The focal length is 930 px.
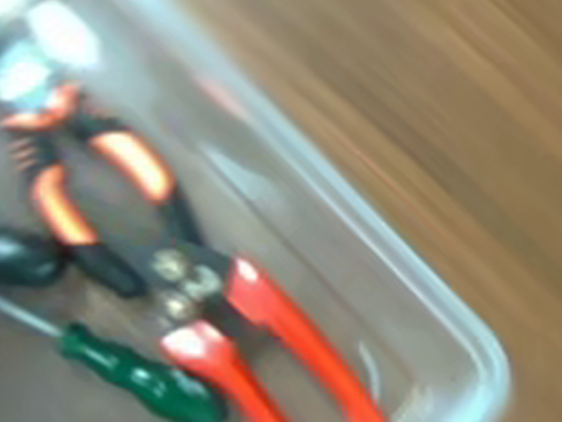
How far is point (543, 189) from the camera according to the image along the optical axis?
1.408ft

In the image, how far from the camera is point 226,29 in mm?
439

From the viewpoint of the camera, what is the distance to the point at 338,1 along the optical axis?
17.57 inches

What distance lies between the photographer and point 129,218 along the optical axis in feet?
1.36

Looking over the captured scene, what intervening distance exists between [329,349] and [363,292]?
3.0 centimetres

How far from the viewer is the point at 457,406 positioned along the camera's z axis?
402mm

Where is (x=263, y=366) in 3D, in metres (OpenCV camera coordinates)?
(-0.005, 0.066, 0.403)

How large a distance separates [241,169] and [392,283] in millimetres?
85

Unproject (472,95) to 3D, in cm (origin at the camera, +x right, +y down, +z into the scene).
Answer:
(9.3, -5.6, 43.9)

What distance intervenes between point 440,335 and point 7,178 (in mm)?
198

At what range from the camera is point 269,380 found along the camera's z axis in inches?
15.79

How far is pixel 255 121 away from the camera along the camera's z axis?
0.43 meters

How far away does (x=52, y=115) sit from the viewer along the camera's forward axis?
42.3cm

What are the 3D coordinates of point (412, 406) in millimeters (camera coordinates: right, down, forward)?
(58, 85, 401)

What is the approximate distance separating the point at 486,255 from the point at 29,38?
225mm

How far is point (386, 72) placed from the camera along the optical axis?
0.44 meters
